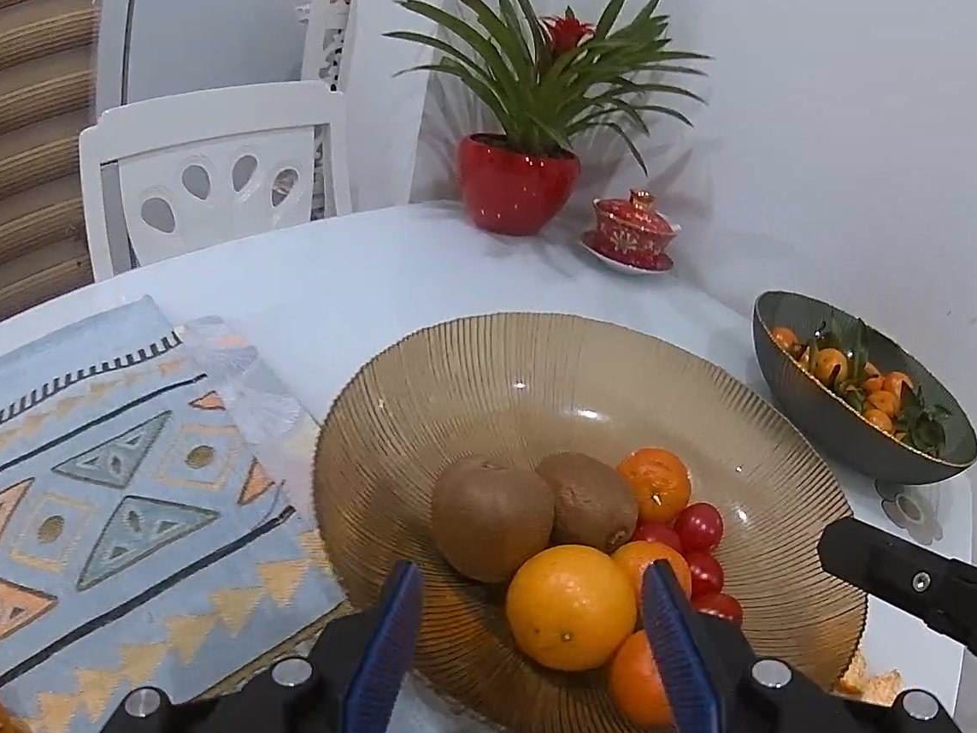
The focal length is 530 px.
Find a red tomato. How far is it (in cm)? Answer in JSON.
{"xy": [701, 523], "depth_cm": 28.3}
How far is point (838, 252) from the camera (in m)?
0.51
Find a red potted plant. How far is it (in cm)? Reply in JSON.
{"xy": [554, 78], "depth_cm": 48.0}
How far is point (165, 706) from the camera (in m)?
0.06
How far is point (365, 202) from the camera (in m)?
0.73
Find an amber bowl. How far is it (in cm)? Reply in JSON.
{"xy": [511, 387], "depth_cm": 32.5}
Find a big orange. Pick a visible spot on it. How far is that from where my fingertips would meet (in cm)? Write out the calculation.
Where the fingertips would meet: at (528, 580), depth ≈ 13.1 cm
Big orange: at (568, 603), depth ≈ 20.7 cm
Ahead = object depth - fingertip depth = 20.7 - 13.1 = 7.6 cm
Right of the fingertips ≈ 1.6 cm
Down from the fingertips ≈ 3.0 cm
Total distance = sqrt(ahead^2 + right^2 + down^2) = sqrt(7.6^2 + 1.6^2 + 3.0^2) = 8.3 cm
